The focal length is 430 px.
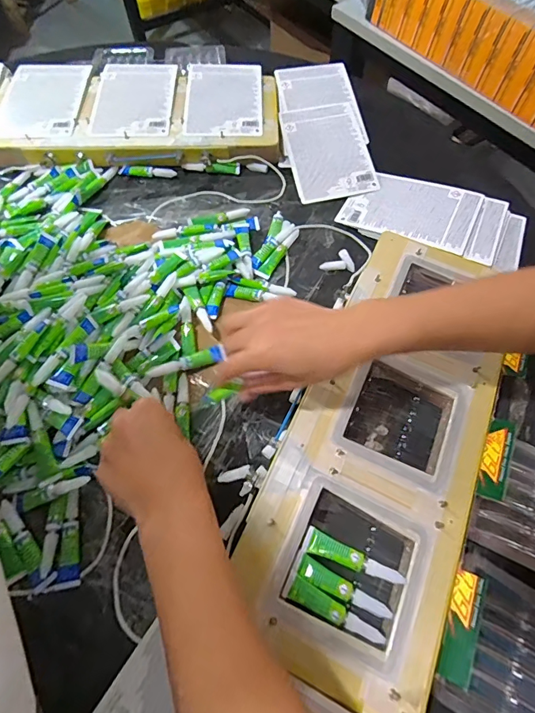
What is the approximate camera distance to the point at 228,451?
448 millimetres

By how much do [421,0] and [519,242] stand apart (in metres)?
0.484

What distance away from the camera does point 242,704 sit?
257mm

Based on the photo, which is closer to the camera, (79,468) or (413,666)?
(413,666)

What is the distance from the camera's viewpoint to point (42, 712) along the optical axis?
0.376 metres

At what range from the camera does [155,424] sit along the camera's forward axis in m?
0.358

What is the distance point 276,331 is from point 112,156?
42.3cm

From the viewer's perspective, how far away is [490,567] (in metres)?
0.387

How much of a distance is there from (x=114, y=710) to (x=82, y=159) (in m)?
0.596

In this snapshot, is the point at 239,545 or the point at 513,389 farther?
the point at 513,389

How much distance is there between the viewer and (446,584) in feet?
1.221

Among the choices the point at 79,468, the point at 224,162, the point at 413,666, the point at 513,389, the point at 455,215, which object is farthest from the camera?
the point at 224,162

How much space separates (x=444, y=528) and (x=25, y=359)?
0.424 m

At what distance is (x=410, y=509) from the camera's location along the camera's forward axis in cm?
39.1

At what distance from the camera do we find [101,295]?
0.486 m

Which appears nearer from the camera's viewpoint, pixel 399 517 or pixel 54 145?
pixel 399 517

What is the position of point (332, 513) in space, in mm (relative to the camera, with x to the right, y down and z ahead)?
(57, 131, 397)

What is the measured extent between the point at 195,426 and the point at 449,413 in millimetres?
250

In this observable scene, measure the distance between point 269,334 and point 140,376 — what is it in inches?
6.95

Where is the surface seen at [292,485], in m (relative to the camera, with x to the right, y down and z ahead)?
(0.023, 0.108, 0.398)

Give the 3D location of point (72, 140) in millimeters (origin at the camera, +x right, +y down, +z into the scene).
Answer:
(-274, -305, 572)

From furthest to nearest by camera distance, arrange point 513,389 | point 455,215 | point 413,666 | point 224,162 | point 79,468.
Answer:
1. point 224,162
2. point 455,215
3. point 513,389
4. point 79,468
5. point 413,666

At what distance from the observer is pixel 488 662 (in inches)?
14.69
